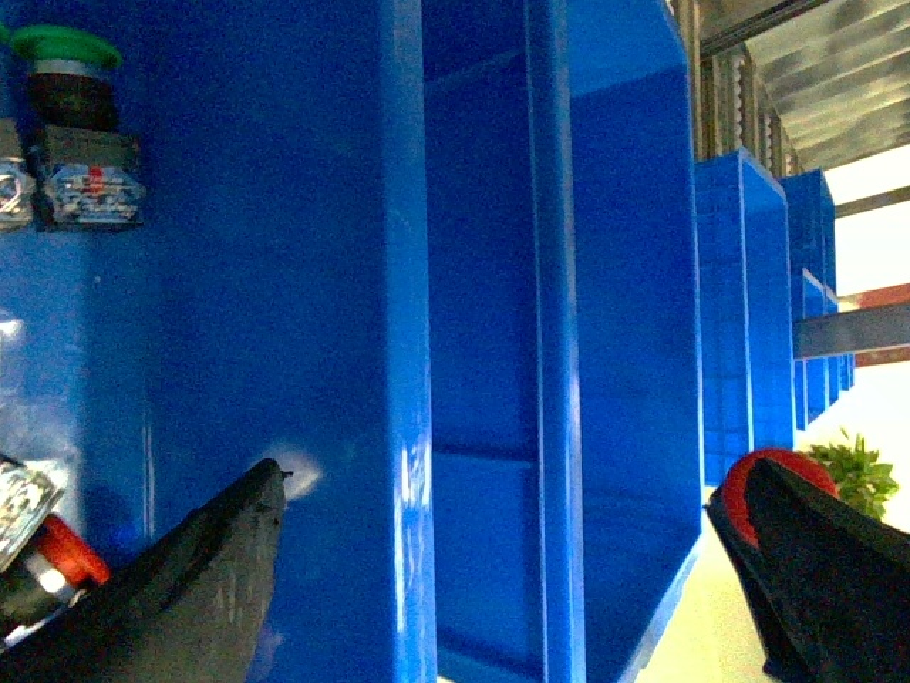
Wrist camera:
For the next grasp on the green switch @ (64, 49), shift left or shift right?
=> Left
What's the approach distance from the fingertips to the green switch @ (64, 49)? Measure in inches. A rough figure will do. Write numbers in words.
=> Seven inches
